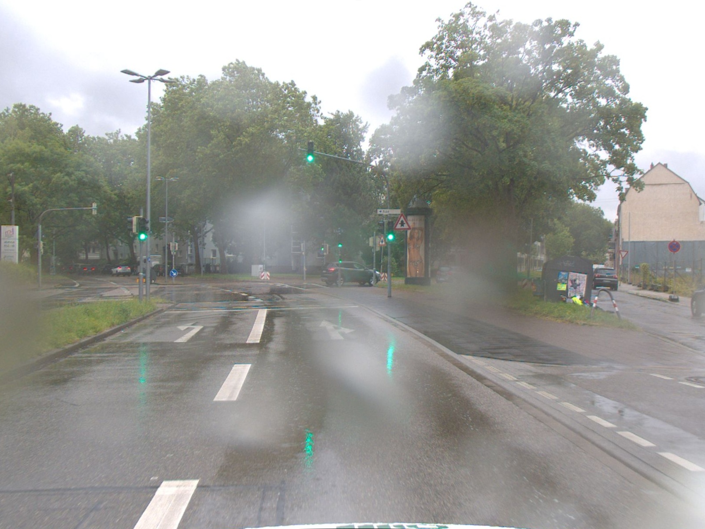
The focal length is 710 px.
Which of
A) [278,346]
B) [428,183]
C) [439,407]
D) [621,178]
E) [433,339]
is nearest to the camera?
[439,407]

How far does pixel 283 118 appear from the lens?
223 ft

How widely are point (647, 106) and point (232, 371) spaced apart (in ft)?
65.6

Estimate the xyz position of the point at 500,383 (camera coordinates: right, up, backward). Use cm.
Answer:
(192, -147, -924)

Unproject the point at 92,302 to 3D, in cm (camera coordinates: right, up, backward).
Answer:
(-747, -105, -2049)

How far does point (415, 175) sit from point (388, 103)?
20.9ft

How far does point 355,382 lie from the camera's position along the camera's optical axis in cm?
921

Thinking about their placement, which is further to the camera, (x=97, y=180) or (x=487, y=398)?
(x=97, y=180)

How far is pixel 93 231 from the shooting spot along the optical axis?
67.6 meters

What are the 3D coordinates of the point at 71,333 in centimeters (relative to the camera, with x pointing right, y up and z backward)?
(-548, -128, -1390)

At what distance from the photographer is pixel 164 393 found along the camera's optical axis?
8.54 m

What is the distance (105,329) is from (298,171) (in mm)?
53477

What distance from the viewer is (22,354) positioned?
10703 millimetres

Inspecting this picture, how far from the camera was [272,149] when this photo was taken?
67.4 m

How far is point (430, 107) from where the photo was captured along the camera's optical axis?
2661cm

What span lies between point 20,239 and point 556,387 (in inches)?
2169

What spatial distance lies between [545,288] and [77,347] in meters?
17.0

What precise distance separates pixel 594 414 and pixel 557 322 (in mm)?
10973

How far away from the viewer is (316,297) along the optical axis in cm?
3279

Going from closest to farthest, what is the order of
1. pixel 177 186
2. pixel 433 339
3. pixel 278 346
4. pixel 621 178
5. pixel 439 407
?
pixel 439 407
pixel 278 346
pixel 433 339
pixel 621 178
pixel 177 186

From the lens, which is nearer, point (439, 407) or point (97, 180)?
point (439, 407)

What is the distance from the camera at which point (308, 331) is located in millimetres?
16351

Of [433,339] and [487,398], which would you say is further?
[433,339]
